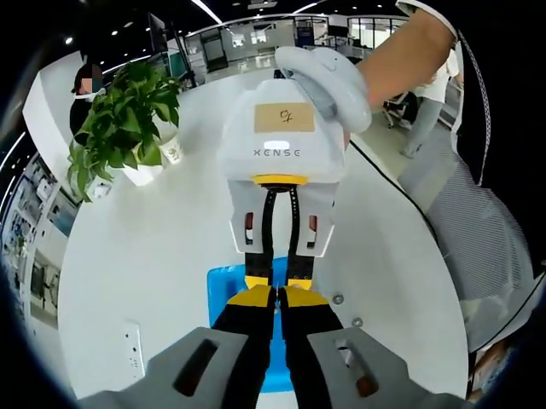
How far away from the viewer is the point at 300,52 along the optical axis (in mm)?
65

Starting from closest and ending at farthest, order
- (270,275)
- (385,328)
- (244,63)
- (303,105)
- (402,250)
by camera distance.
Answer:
(303,105) < (270,275) < (385,328) < (402,250) < (244,63)

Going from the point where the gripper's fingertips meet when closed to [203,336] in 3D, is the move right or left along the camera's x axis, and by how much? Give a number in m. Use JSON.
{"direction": "left", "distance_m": 0.030}

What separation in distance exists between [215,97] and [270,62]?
417.3 cm

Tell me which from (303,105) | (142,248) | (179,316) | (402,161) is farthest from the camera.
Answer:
(402,161)

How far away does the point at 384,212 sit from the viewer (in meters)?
0.289

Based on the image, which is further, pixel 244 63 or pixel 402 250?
pixel 244 63

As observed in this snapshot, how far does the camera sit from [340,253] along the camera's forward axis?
0.259 metres

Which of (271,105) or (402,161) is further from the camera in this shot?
(402,161)

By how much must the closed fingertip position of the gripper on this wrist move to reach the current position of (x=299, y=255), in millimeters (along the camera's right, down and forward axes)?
(16, -18, 28)

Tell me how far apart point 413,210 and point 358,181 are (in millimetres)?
131

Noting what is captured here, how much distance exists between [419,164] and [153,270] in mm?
570

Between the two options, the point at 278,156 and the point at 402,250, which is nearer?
the point at 278,156

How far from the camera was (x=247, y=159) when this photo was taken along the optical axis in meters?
0.075

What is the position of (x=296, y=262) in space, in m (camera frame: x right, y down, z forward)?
(0.017, 0.047, 0.144)

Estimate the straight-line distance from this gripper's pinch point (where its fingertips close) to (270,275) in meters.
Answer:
0.036

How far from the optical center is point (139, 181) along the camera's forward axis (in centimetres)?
42.1

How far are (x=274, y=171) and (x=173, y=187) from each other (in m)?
0.415

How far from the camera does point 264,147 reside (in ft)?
0.237

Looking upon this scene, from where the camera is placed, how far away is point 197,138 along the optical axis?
21.14 inches

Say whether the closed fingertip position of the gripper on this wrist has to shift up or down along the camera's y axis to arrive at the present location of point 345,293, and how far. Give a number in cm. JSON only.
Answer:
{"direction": "down", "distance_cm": 6.6}

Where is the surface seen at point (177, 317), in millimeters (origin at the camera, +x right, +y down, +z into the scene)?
(-161, 181, 218)

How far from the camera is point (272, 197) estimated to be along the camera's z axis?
0.142 metres

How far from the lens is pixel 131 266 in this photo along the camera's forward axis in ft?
0.913

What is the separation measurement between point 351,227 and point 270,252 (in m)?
0.188

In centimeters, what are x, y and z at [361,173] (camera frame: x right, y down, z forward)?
(18.3, -7.0, 35.3)

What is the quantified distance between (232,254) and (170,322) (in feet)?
0.551
